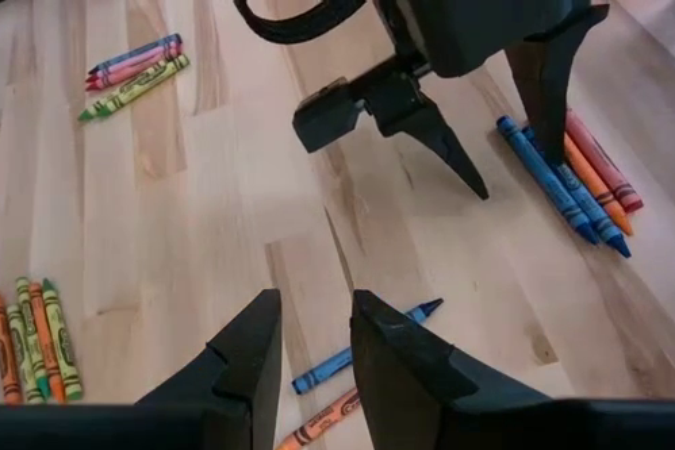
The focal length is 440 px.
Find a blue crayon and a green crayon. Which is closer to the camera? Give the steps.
Blue crayon: at (526, 154), depth ≈ 25.4 cm
Green crayon: at (22, 284), depth ≈ 31.1 cm
Depths: 25.4 < 31.1
Closer: blue crayon
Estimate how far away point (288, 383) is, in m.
0.240
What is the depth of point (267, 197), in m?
0.295
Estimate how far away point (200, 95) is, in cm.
35.4
